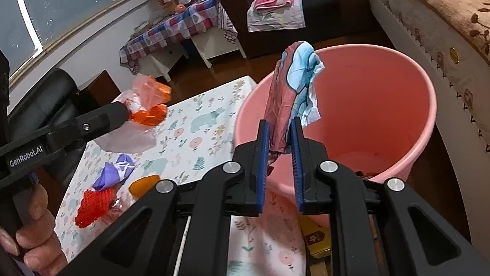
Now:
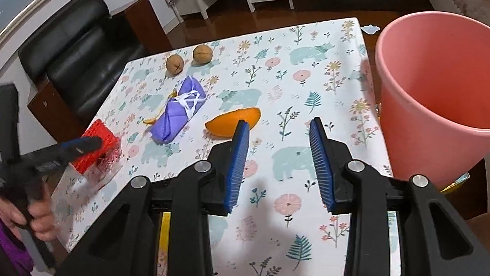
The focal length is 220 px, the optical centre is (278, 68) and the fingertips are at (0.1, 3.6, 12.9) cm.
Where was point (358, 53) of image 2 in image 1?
[236, 115]
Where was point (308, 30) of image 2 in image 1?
[207, 97]
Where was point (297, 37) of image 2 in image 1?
[198, 105]
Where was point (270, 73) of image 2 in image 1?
[175, 143]
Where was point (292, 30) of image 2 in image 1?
[195, 99]
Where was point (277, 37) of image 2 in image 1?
[184, 108]
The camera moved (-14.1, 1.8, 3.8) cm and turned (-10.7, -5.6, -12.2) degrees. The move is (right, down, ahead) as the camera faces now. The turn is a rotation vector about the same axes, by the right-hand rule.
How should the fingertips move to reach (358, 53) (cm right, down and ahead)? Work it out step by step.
In image 1: (236, 115)
Lens distortion: small
With the camera's turn undone = (236, 115) rotated by (10.7, 5.6, 12.2) degrees = (254, 66)
Parallax in x = 254 - 358 = -104 px
Pixels from centre = 254 - 278 = -24 px
Depth = (focal length * move right - pixels from centre * move ahead) / parallax = (220 * (-14.1) - (-24) * 3.8) / (-104) = (-3102 - (-91.2)) / (-104) = -3010.8 / (-104) = 29.0 cm
Right of the camera ~ 11.0 cm
Down from the camera ~ -2.1 cm
Offset = (right, down, depth) - fingertips = (11.0, -2.1, 29.0) - (0.1, 3.6, 12.9) = (10.9, -5.7, 16.1) cm
Between the fingers? no
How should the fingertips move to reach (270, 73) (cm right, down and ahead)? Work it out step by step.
In image 1: (175, 143)
Lens distortion: too large to triangulate
Estimated depth ~ 31.0 cm
Right of the camera = (x - centre x) * depth / focal length = (270 - 278) * 31.0 / 220 = -1.1 cm
Down from the camera = (y - centre y) * depth / focal length = (73 - 68) * 31.0 / 220 = 0.7 cm
Offset = (right, down, depth) - fingertips = (-1.1, 0.7, 31.0) - (0.1, 3.6, 12.9) = (-1.2, -2.9, 18.1) cm
Between the fingers? no
